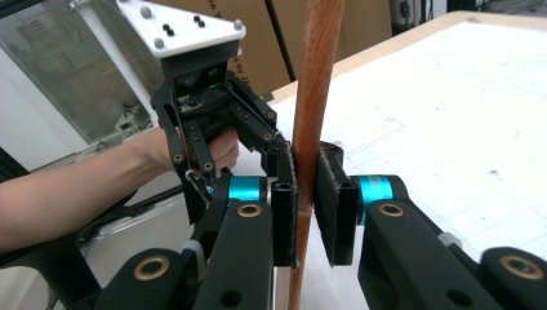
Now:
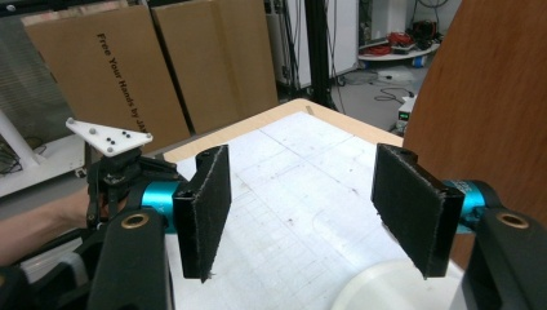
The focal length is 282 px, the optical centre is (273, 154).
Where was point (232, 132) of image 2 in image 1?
[356, 61]
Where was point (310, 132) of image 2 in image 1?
[491, 44]
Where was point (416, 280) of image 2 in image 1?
out of view
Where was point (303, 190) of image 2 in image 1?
[507, 125]
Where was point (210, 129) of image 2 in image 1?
hidden
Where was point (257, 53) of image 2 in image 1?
out of view
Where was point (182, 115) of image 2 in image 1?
[285, 69]
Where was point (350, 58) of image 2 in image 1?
out of view
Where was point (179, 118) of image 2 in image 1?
[282, 72]
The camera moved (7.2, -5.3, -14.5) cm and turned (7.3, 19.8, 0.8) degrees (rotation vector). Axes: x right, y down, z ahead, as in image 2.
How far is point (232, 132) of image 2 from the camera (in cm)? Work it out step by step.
In image 1: (356, 61)
Lens distortion: small
Without the rotation = (356, 61) rotated by (-7.3, -19.8, -0.8) degrees = (254, 102)
Shift in y = 102 - 132 = -30 px
Pixels from centre = 102 - 154 = -52 px
Depth = (focal length · move down - pixels from centre · move ahead) / shift = (282 · (-5.3) - (-52) · (-14.5)) / (-30) = (-1494.6 - 754) / (-30) = -2248.6 / (-30) = 75.0 cm
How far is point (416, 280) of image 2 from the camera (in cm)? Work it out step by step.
In image 1: out of view, so can't triangulate
Estimated depth ≈ 30.7 cm
